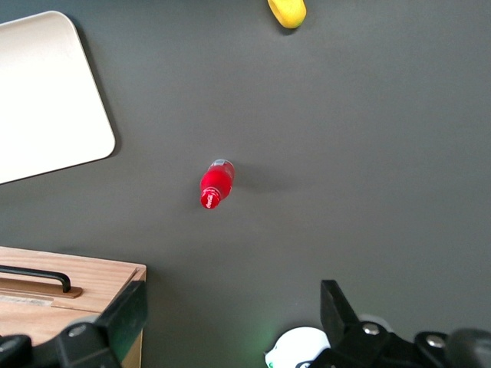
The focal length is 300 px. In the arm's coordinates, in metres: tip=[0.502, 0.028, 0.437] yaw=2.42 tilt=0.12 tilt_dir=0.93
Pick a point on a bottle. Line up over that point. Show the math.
Bottle: pixel (217, 182)
Where the gripper would land: (242, 155)
Gap right in the image ≈ -0.039 m
Gap up in the image ≈ -0.022 m
Image right, in the arm's axes = (cos(yaw), sin(yaw)) = (cos(2.42), sin(2.42)) = (-0.751, 0.661)
Image up, in the arm's axes = (-sin(yaw), cos(yaw)) = (-0.661, -0.751)
Move = gap right · image right + gap up · image up = -0.039 · (-0.751, 0.661) + (-0.022) · (-0.661, -0.751) = (0.044, -0.009) m
Goal = tip + move = (0.502, 0.028) + (0.044, -0.009) = (0.546, 0.019) m
Distance to move = √(0.044² + (-0.009)²) = 0.045 m
Already lined up (within 0.02 m)? 0.045 ≥ 0.02, so no
